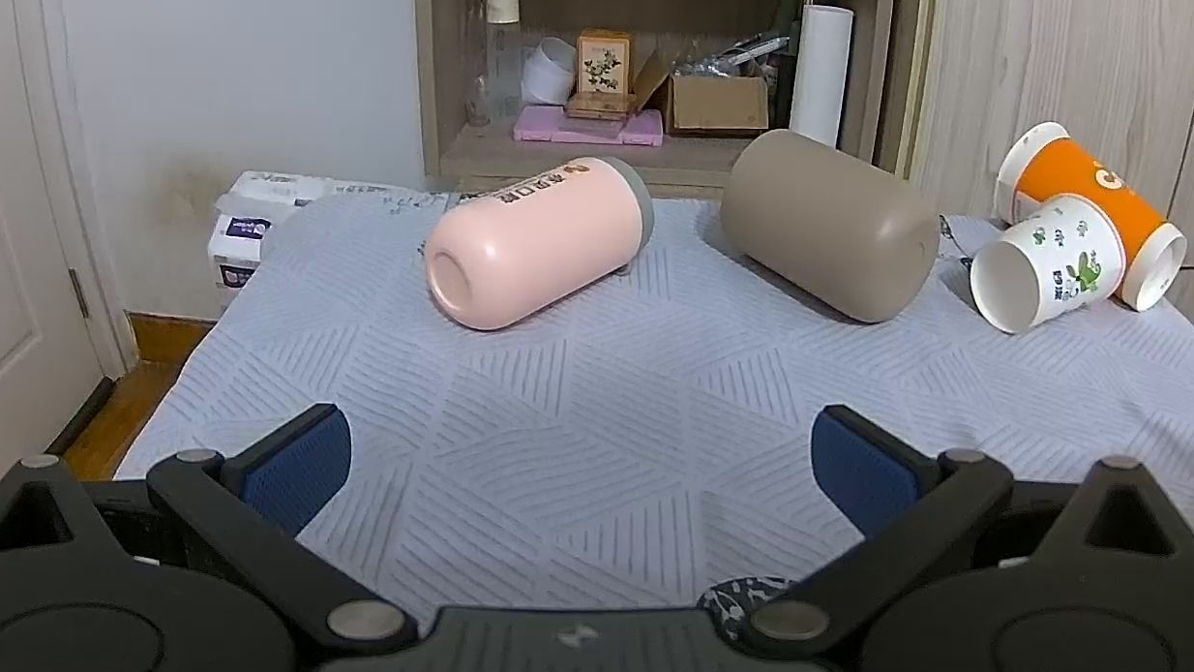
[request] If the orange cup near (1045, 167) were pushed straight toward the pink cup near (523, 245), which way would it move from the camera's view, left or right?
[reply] Left.
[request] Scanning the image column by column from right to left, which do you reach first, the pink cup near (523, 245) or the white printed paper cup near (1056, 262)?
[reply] The white printed paper cup.
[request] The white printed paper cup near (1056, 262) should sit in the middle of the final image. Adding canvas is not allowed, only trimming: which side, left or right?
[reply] Left.
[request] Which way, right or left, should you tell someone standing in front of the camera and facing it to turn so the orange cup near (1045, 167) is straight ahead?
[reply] Left.
